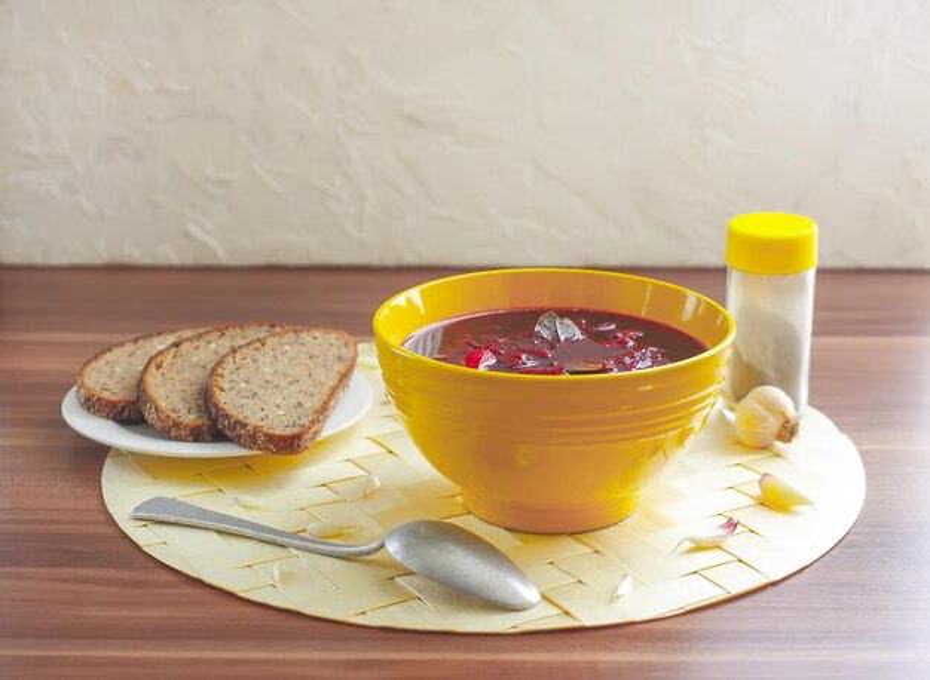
As for the yellow ceramic bowl seen at (550, 414) and the white plate seen at (213, 449), the farther away is the white plate.
Width-wise, the yellow ceramic bowl seen at (550, 414) comes in at 145 millimeters.
The longest side of the white plate seen at (213, 449) is approximately 152 millimeters.
Between the salt shaker seen at (770, 303) and the metal spoon seen at (400, 541), the one that lies farther from the camera is the salt shaker.
